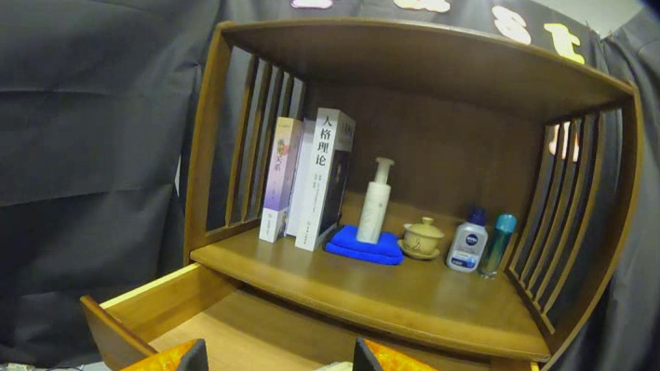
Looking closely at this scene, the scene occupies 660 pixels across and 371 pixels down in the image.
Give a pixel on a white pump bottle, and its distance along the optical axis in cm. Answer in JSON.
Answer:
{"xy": [375, 202], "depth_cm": 54.9}

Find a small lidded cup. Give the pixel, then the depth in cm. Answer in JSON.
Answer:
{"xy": [424, 236], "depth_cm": 53.2}

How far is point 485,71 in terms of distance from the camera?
1.189 feet

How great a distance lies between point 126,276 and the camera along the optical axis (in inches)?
30.25

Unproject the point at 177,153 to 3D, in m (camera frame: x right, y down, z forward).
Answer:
(-0.483, -0.131, 0.892)

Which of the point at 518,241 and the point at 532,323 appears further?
the point at 518,241

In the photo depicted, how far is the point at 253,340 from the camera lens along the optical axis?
1.194 feet

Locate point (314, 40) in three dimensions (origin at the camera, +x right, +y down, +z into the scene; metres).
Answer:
(-0.014, -0.234, 0.382)

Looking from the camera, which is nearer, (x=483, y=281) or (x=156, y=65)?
(x=483, y=281)

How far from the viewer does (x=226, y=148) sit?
0.896 metres

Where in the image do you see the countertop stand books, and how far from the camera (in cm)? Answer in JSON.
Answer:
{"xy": [316, 182], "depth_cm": 48.1}

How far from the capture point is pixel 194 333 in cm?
34.6

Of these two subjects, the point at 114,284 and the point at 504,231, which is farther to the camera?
the point at 114,284

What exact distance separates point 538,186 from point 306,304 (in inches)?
20.28

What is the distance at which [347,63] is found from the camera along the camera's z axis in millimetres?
481

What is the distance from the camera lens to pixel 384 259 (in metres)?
0.483

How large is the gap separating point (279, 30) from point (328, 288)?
0.388 metres

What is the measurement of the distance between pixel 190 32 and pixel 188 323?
1.040 m

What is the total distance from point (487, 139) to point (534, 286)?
342 millimetres

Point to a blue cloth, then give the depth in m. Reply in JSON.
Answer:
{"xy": [370, 253], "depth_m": 0.490}

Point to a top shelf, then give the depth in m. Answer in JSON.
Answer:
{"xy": [431, 59], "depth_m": 0.379}

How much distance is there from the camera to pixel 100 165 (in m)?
0.688
